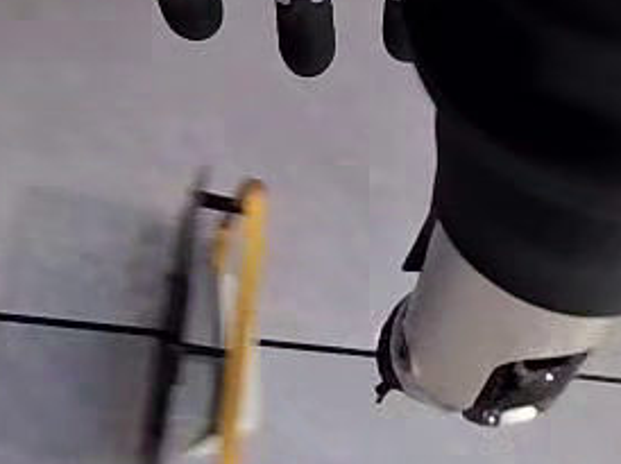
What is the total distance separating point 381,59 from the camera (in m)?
0.735

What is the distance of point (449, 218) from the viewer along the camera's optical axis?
0.165 m

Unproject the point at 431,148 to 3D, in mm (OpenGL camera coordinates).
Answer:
(132, 90, -724)

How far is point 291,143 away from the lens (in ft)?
2.157

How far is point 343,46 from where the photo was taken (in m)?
0.723

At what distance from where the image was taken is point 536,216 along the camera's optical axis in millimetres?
138

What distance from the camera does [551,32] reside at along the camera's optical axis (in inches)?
2.66

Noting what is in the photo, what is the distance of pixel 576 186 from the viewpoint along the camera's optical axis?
0.080 metres

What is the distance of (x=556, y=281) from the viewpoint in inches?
6.05

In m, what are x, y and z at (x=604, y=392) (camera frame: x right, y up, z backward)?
(0.284, -0.156, -0.650)

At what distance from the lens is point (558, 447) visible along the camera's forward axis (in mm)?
630
